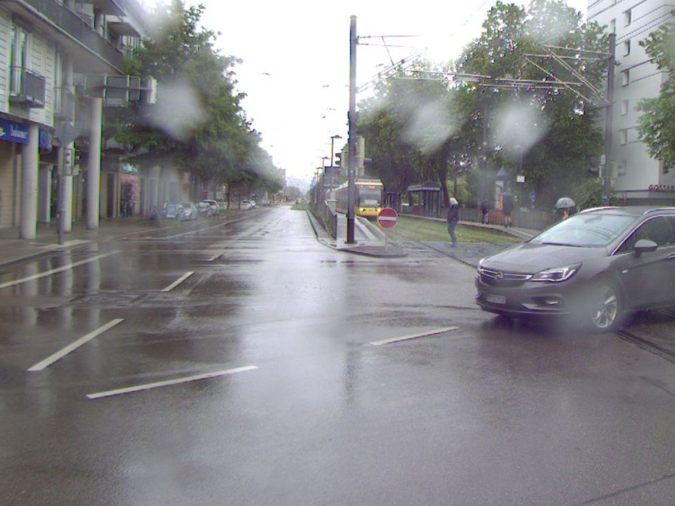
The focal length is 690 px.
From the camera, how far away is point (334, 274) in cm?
1980

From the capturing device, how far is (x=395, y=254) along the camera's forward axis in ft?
65.0

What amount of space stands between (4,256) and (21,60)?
895cm

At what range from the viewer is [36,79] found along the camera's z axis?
23443 mm

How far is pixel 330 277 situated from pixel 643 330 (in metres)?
12.4

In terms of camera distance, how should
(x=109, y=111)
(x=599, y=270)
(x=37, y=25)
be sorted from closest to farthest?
(x=599, y=270)
(x=37, y=25)
(x=109, y=111)

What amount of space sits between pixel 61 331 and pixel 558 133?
4981 centimetres

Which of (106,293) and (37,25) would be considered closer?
(106,293)

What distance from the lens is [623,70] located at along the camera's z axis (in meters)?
63.0

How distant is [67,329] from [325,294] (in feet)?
31.8

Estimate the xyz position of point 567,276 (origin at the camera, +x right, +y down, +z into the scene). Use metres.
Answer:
(2.73, 0.26, 7.92)

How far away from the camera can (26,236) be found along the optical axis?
928 inches

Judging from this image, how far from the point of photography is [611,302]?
815cm

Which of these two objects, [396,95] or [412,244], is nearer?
[412,244]

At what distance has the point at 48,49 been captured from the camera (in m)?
25.8

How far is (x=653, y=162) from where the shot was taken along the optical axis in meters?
56.7

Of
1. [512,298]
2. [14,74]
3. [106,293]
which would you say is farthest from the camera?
[14,74]

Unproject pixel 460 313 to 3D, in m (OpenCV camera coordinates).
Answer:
(1.58, 0.74, 8.66)

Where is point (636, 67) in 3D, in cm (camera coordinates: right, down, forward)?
(2744, -1622, 5956)

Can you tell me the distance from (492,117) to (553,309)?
56587 mm

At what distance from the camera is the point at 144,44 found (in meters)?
41.0

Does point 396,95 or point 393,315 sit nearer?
point 393,315

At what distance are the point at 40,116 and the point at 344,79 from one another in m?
11.3
